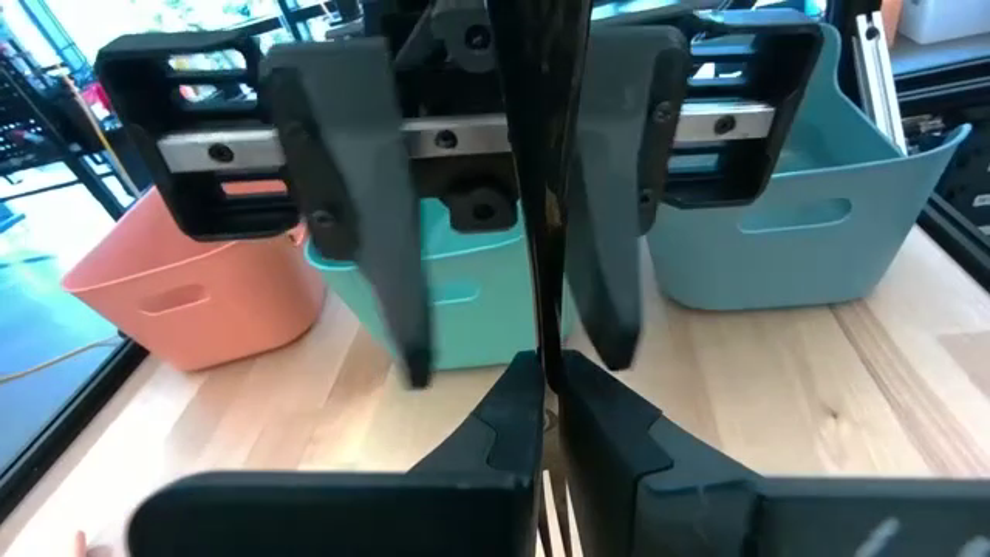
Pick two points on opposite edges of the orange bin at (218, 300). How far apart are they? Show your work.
Physical span: about 21.1 cm
Opposite edges: (86, 258), (316, 318)
Span in pixels = sqrt((316 - 86)^2 + (318 - 258)^2) = 238 px
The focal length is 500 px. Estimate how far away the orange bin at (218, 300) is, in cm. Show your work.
Depth = focal length * physical span / span in pixels = 500 * 21.1 / 238 = 44.3 cm
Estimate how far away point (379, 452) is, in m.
0.352
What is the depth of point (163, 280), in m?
0.395
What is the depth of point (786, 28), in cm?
13.4
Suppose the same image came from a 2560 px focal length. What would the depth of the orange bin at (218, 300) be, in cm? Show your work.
Depth = focal length * physical span / span in pixels = 2560 * 21.1 / 238 = 227.0 cm
